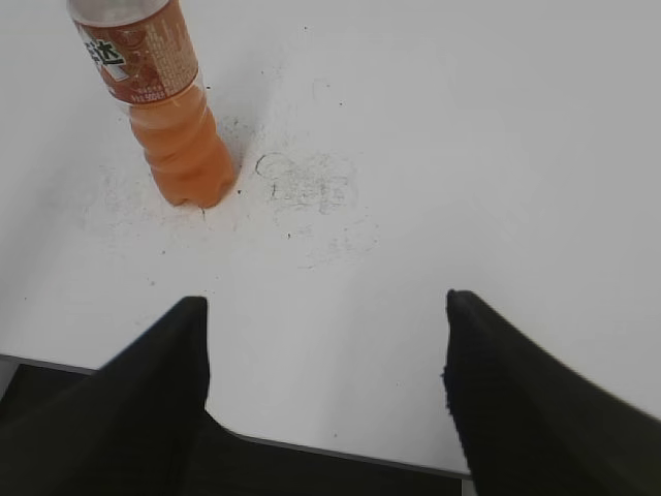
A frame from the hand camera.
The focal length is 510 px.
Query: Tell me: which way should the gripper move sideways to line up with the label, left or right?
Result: left
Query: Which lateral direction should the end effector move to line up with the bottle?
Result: left
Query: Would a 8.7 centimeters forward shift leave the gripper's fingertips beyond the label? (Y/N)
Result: N.
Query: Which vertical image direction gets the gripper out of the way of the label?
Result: down
